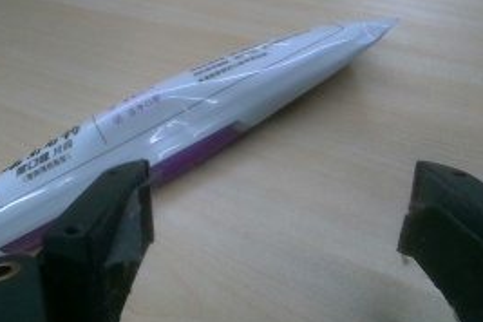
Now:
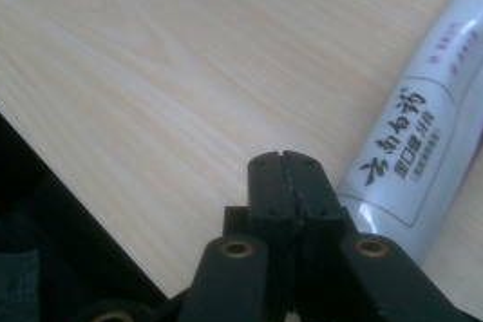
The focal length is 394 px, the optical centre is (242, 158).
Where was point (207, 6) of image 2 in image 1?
[5, 132]
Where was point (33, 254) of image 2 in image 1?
out of view
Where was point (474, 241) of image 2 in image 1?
[223, 274]
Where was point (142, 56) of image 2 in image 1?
out of view
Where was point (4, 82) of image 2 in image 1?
out of view
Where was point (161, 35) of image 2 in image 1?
out of view
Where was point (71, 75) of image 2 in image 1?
out of view
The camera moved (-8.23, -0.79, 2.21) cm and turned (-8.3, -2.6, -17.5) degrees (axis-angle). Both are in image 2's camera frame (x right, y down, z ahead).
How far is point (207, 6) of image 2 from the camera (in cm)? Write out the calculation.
Same point in image 1: (5, 132)
Lens distortion: small
Corrected for the turn = (5, 132) rotated by (8.3, 2.6, 17.5) degrees = (49, 7)
Shift in x = 49 - 207 = -158 px
Pixels from centre = 49 - 242 = -193 px
Depth = (focal length * move right - pixels from centre * move ahead) / shift = (394 * (-8.23) - (-193) * 2.21) / (-158) = (-3242.62 - (-426.53)) / (-158) = -2816.09 / (-158) = 17.8 cm
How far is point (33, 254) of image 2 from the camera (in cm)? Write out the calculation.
Same point in image 1: out of view, so can't triangulate
Depth: about 23.3 cm
